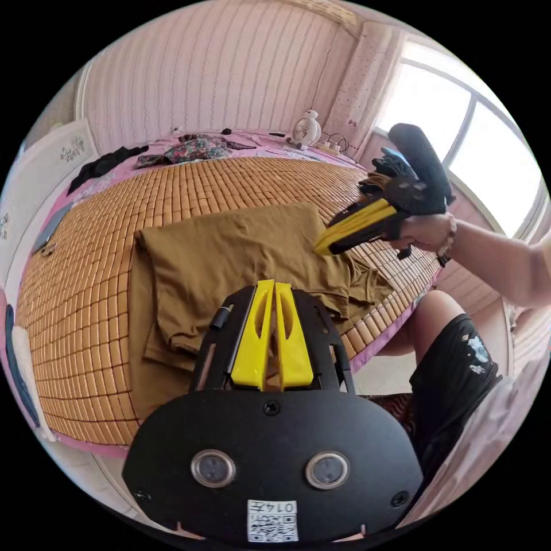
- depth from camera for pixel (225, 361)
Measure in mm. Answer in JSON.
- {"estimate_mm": 65}
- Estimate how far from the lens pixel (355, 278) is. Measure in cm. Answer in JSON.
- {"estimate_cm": 30.5}
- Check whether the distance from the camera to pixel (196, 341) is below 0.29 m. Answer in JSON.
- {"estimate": true}
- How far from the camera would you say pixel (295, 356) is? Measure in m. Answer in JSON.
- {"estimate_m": 0.070}
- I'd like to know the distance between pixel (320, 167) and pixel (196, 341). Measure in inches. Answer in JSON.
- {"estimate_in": 36.8}
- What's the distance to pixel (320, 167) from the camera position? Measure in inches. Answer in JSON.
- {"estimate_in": 28.6}
